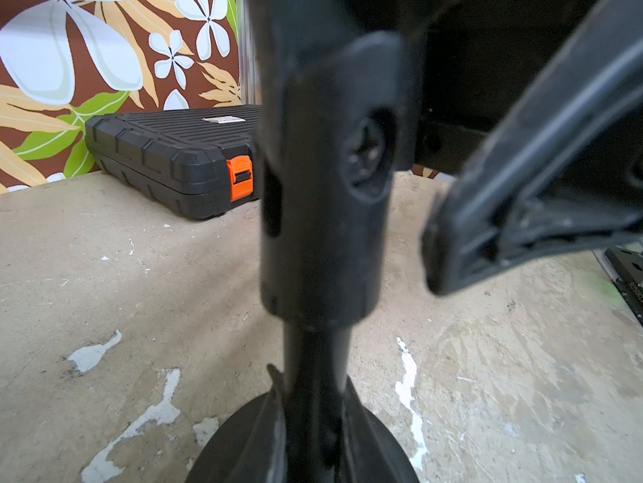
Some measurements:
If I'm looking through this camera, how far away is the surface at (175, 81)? 54.7 centimetres
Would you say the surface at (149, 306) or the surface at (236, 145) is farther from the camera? the surface at (236, 145)
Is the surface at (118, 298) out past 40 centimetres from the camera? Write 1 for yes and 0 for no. 0
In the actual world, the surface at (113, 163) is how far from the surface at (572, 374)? 54.5 centimetres
